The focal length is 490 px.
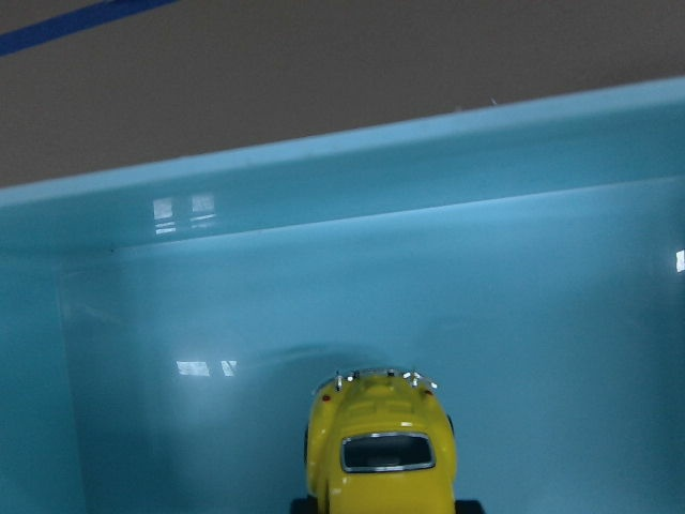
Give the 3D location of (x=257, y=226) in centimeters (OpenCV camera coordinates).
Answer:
(-3.4, -1.1, 19.4)

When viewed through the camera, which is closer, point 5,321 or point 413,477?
point 413,477

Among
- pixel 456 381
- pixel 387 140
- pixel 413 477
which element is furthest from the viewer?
pixel 456 381

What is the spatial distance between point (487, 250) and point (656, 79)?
8.5cm

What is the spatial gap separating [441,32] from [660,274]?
12.2cm

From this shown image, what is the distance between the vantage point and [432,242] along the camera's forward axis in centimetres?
19.2

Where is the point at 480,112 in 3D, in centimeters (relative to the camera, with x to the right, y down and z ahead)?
(2.6, -2.6, 9.2)

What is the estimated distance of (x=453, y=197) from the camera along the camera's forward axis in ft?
0.573

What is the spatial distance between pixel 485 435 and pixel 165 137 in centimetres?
18.2

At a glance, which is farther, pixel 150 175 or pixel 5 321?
pixel 5 321

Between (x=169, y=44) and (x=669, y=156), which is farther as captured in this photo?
(x=169, y=44)

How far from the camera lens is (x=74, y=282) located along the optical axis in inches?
8.78

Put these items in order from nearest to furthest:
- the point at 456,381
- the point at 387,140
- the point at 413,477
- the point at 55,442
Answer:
the point at 387,140, the point at 413,477, the point at 456,381, the point at 55,442

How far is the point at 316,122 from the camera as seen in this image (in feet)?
0.667

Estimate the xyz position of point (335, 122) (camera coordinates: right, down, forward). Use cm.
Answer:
(-0.3, -5.4, 20.2)

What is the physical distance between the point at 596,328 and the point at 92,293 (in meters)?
0.210

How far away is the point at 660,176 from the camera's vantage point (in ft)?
0.564

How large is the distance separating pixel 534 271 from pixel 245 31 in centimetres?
15.3

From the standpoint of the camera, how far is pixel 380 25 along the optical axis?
19.7 centimetres

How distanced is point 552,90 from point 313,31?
97 millimetres

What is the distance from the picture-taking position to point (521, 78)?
0.613 feet

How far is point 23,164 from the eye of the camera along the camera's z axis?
232 millimetres

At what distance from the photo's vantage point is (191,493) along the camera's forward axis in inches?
8.50
